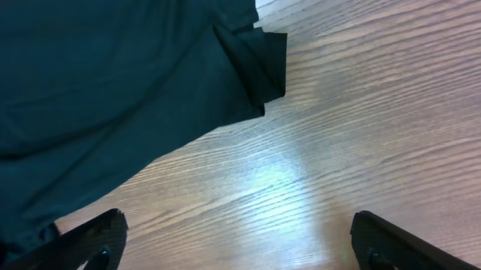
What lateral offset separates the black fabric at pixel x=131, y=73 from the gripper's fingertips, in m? 0.126 m to the left.
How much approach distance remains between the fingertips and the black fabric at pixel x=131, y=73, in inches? 8.4 in.
